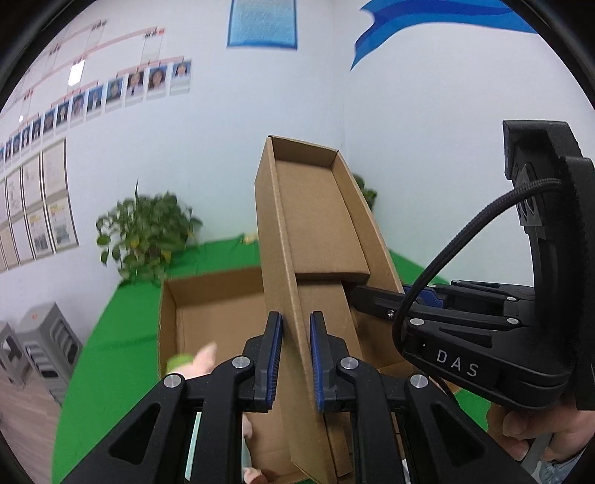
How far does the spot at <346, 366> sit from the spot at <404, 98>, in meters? Approximately 1.020 m
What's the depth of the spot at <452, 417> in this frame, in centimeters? Approximately 4.7 cm
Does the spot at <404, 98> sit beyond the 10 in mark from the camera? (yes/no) Yes
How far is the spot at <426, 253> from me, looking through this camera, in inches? Approximately 32.0 in
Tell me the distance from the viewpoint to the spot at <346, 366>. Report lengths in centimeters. Approximately 8.0 cm
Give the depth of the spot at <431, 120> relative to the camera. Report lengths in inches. Approximately 24.7 in
